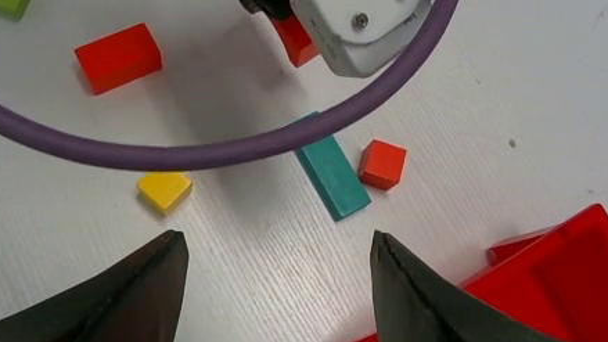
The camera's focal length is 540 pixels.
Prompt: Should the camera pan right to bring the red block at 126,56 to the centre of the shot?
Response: No.

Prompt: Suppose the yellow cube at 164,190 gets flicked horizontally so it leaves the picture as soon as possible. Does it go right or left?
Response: Left.

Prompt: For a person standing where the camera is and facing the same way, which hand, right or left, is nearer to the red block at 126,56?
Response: Left.

